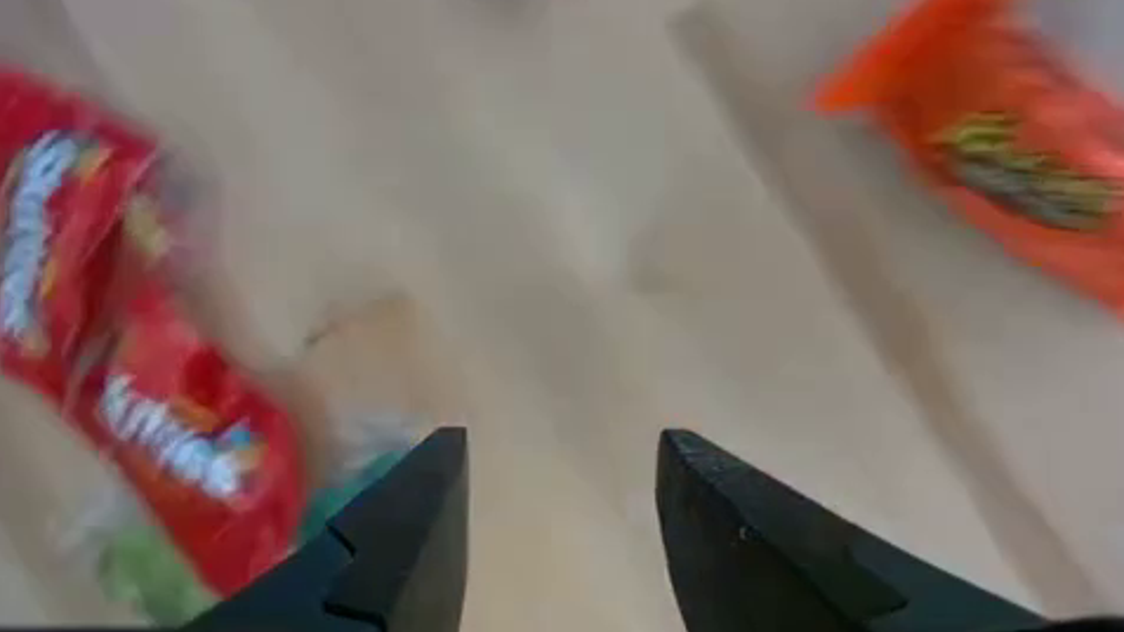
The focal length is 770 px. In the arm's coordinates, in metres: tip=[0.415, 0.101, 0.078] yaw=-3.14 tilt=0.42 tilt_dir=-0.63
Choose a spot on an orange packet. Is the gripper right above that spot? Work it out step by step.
Orange packet: pixel (1035, 147)
Where the gripper would land: (666, 381)
Offset right in the image ≈ 0.070 m
Offset up in the image ≈ 0.051 m
Image right, in the arm's axes = (cos(yaw), sin(yaw)) = (cos(-3.14), sin(-3.14)) = (-1.000, -0.002)
Image up, in the arm's axes = (-sin(yaw), cos(yaw)) = (0.002, -1.000)
Move = offset right * image right + offset up * image up = 0.070 * (-1.000, -0.002) + 0.051 * (0.002, -1.000) = (-0.070, -0.051) m
New position = tip + move = (0.415, 0.101) + (-0.070, -0.051) = (0.345, 0.050) m
Length of the move = sqrt((-0.070)^2 + (-0.051)^2) = 0.087 m
Lined up (within 0.02 m)? 0.087 >= 0.02, so no
